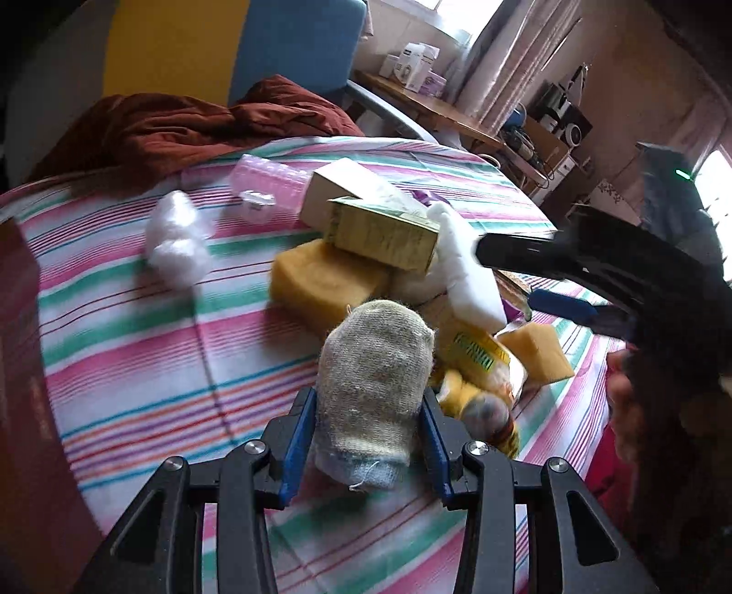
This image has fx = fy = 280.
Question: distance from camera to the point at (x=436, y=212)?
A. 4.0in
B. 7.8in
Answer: B. 7.8in

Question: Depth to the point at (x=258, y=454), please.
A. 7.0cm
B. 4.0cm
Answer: A. 7.0cm

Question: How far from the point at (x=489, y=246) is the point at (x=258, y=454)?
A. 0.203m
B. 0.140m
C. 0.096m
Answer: B. 0.140m

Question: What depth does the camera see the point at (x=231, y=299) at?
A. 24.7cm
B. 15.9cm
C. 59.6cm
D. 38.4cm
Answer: B. 15.9cm

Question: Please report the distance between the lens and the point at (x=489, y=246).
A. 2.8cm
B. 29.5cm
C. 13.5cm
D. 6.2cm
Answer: C. 13.5cm

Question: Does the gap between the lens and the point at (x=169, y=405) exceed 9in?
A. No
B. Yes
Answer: A. No

